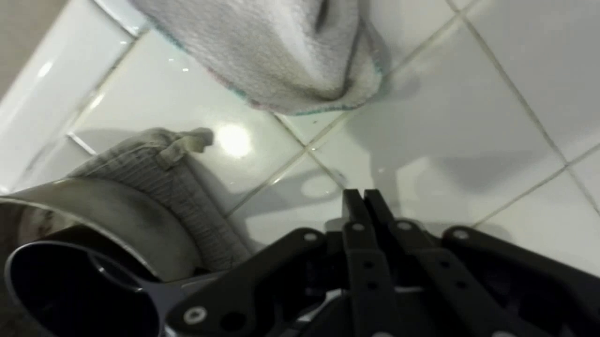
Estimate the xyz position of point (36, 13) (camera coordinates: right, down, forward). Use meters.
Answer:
(-0.151, -0.090, 0.196)

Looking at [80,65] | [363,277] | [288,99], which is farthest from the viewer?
[80,65]

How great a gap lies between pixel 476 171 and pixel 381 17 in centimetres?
10.9

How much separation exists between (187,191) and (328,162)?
0.10 meters

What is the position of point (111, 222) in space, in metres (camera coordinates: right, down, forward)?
(-0.102, 0.028, 0.185)

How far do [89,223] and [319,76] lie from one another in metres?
0.14

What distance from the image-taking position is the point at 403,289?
9.9 cm

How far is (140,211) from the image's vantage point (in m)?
0.21

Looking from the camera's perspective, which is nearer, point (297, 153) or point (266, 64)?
point (266, 64)

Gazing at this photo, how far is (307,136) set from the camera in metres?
0.21

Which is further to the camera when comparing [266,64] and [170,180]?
[170,180]

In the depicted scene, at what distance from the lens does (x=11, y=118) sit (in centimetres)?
22.3

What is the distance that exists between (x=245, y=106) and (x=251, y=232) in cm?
9.0

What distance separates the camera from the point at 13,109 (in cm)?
22.0

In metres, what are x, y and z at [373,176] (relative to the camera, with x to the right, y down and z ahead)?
(0.045, 0.003, 0.219)

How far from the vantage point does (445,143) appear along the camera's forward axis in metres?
0.21

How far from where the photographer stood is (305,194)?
0.751ft

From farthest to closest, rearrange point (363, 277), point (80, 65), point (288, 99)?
point (80, 65)
point (288, 99)
point (363, 277)

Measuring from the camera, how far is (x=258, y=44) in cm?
19.0

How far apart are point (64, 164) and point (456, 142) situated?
25.6 cm

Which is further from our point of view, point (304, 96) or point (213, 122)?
point (213, 122)

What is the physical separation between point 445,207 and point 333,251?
13.0 cm

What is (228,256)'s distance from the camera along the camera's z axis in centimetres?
24.6
